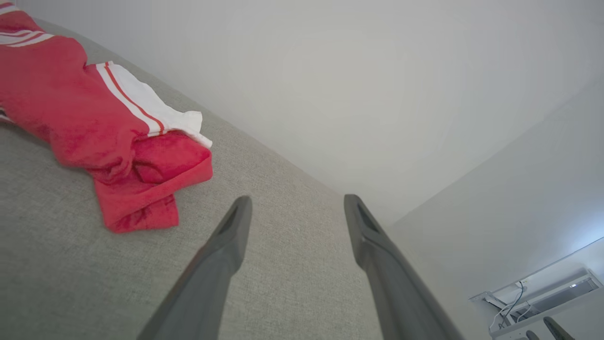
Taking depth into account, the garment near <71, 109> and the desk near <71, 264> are 11 cm apart.
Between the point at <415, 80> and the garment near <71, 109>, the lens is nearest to the garment near <71, 109>.
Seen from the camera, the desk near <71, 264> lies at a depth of 14 cm.
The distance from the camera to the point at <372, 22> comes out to 45 cm.
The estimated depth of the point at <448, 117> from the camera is 59 cm.
